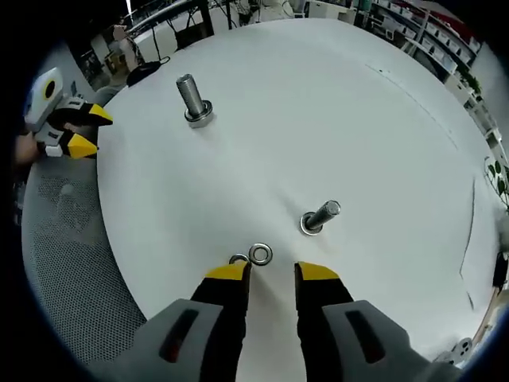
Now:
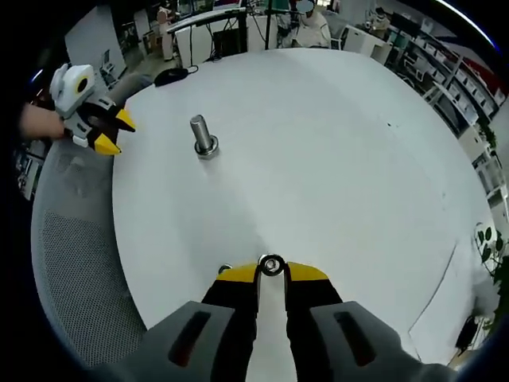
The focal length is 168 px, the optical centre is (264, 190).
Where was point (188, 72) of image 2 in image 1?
[161, 63]
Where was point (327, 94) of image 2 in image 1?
[312, 51]
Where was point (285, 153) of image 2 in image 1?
[291, 104]
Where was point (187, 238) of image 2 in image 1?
[197, 225]
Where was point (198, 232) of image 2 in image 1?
[210, 213]
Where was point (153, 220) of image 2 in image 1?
[150, 216]
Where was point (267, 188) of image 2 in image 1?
[283, 140]
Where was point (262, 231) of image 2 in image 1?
[292, 189]
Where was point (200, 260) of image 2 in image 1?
[220, 249]
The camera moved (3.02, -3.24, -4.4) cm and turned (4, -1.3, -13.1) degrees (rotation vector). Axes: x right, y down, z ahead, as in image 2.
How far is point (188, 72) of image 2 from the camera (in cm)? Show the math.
Match in image 1: (161, 63)
Lens distortion: too large to triangulate
Depth ~ 37.1 cm
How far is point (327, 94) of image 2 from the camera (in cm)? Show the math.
Match in image 1: (312, 51)
Lens distortion: too large to triangulate
Depth ~ 32.8 cm
